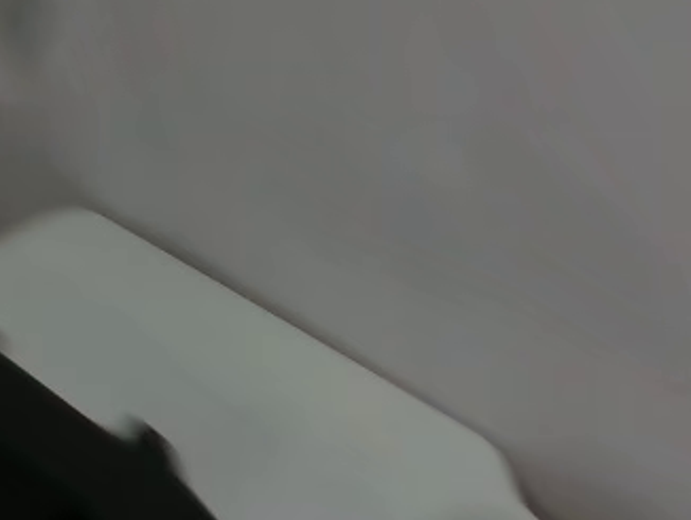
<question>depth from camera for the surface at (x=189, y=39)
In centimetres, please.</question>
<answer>~57.8 centimetres</answer>
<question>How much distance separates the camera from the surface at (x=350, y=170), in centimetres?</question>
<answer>~55.7 centimetres</answer>
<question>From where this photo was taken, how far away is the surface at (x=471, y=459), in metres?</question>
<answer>~0.601 metres</answer>
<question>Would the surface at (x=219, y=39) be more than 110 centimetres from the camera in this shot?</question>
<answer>Nope</answer>
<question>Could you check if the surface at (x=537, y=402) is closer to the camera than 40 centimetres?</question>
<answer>Nope</answer>
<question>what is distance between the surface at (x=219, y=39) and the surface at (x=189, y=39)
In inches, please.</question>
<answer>~0.8 inches</answer>
